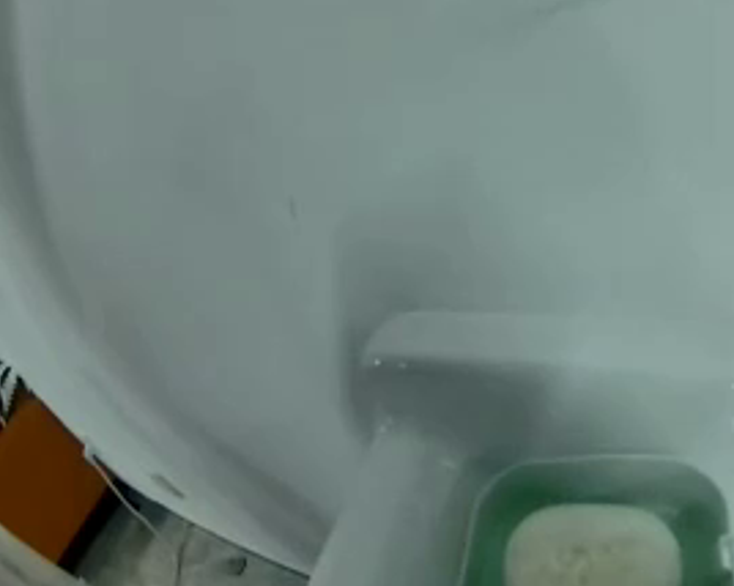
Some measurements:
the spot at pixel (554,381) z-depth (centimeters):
12.5
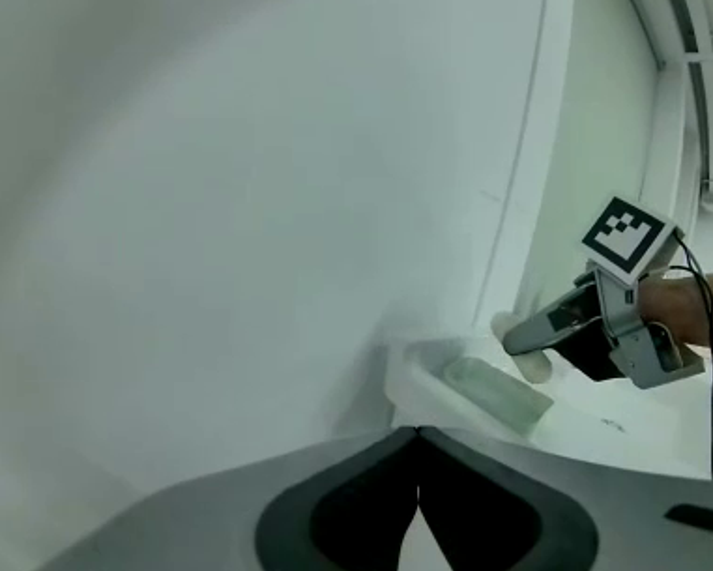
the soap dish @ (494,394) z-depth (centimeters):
27.4
